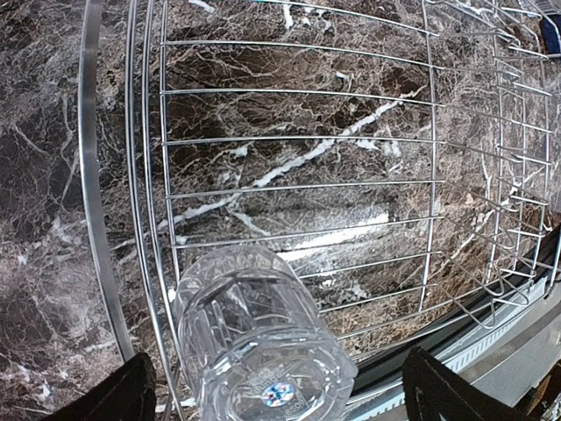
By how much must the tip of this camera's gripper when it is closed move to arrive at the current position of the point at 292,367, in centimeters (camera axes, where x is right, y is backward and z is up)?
(0.5, -0.8, -0.3)

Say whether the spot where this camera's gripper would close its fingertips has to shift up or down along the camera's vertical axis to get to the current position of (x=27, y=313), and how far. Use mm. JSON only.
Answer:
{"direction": "down", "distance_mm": 24}

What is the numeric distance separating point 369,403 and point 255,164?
287mm

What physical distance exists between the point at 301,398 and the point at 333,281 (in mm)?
135

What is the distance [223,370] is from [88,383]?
187 mm

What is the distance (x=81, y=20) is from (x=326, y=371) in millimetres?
246

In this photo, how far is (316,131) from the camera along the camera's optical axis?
0.206 metres

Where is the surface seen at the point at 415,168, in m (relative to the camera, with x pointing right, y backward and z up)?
(0.122, -0.237, 0.037)

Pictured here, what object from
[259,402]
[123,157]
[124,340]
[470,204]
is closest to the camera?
[259,402]

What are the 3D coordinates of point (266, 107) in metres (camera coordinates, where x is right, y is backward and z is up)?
(-0.004, -0.194, 0.070)

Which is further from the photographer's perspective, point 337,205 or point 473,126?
point 473,126

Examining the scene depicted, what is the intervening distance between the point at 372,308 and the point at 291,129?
0.170m

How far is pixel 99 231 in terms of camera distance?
0.582 ft

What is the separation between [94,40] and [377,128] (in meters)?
0.216

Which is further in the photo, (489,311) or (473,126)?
(489,311)

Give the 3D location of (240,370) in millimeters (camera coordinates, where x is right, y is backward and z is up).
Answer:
(-12, -97, -57)

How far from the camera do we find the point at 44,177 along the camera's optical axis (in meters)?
0.159

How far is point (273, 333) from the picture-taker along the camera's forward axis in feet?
0.336

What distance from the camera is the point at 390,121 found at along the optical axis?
222mm

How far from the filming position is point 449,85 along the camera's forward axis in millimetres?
234

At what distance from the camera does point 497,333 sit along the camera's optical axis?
33.7 cm

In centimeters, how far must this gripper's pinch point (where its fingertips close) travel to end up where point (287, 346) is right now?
1.0

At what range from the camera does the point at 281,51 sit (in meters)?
0.189

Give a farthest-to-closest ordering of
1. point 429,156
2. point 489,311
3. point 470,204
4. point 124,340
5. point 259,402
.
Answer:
point 489,311 → point 470,204 → point 429,156 → point 124,340 → point 259,402

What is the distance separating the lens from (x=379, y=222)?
235mm

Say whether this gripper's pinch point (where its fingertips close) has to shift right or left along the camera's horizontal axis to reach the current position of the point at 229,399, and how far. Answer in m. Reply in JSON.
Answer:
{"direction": "left", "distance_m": 0.019}

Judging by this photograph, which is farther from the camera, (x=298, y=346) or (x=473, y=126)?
(x=473, y=126)
